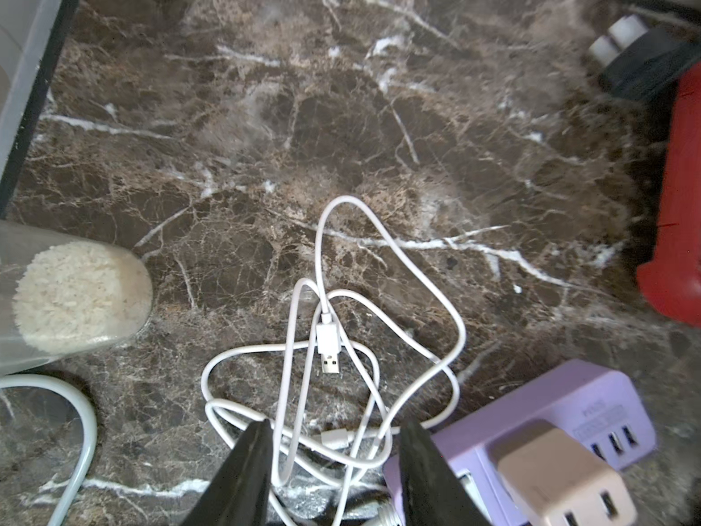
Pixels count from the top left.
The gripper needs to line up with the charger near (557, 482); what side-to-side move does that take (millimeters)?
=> 103 mm right.
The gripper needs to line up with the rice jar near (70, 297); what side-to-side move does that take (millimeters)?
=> 127 mm left.
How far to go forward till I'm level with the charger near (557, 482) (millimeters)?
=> 18 mm.
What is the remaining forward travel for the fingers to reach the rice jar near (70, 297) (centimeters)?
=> 6.1 cm.
